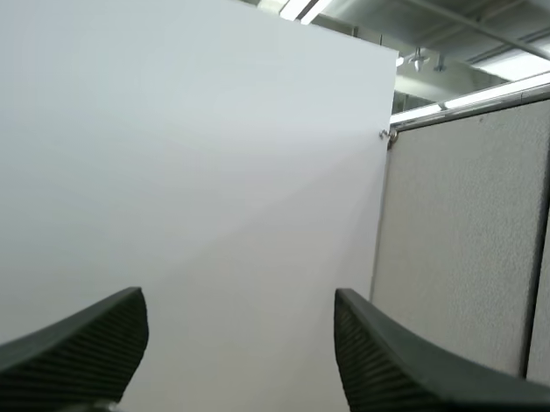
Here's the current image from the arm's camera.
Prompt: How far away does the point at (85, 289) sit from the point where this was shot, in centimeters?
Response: Approx. 47.3 cm

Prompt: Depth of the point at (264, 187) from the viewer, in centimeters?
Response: Approx. 53.9 cm

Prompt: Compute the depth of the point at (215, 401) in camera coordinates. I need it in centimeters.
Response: Approx. 54.3 cm

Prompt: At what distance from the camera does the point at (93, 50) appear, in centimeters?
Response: Approx. 44.9 cm

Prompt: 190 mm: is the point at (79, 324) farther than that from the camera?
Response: No

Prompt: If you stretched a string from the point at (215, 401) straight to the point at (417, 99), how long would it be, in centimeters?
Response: Approx. 297.2 cm

